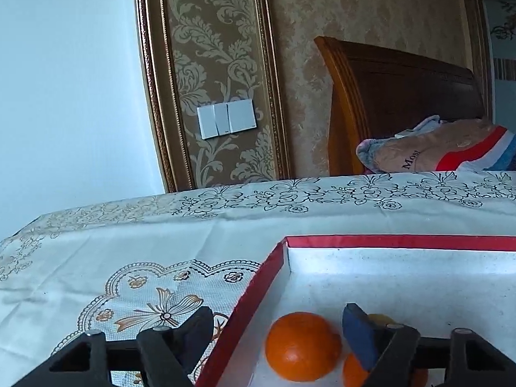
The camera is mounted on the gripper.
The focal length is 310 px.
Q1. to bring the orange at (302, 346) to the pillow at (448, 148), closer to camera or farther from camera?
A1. Farther.

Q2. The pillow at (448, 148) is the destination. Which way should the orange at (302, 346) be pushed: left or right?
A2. Right.

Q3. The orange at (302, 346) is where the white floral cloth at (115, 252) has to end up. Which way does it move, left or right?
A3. Right.

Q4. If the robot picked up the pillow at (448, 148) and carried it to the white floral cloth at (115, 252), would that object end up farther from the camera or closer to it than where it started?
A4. Closer.

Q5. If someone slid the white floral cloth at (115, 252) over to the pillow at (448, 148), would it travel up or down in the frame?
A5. Up.

